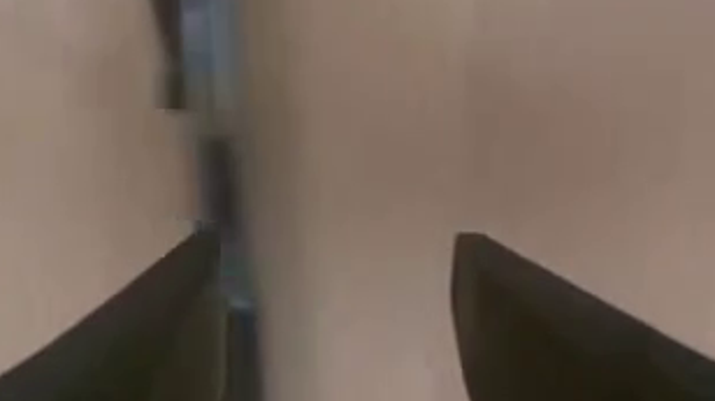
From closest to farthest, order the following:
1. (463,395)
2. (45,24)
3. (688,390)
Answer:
(688,390), (45,24), (463,395)

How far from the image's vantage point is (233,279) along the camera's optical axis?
13.2 cm

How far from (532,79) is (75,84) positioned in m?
0.075

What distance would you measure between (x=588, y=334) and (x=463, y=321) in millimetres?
28

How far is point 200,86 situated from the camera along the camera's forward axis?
0.122m

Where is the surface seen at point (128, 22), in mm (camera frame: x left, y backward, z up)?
(37, -118, 29)

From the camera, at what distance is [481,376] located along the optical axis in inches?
3.85

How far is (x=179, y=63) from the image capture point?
0.120m

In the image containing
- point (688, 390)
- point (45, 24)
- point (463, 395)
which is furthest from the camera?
point (463, 395)

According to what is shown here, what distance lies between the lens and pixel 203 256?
0.311 feet

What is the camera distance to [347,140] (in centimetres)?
12.6

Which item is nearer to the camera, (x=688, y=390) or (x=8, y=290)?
(x=688, y=390)

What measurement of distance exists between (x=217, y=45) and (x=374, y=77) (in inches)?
1.03

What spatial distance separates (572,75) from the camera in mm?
125

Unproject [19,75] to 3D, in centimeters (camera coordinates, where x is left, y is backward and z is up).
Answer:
(5.6, -11.9, 2.1)

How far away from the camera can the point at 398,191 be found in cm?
12.9

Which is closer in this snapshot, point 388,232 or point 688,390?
point 688,390

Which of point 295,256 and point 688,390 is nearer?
point 688,390

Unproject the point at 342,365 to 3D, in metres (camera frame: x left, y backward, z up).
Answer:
(0.003, -0.138, -0.029)

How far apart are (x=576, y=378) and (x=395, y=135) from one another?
6.0cm

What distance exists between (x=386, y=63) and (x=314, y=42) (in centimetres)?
1.2

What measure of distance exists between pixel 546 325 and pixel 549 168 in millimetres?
54

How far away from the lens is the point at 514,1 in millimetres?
121
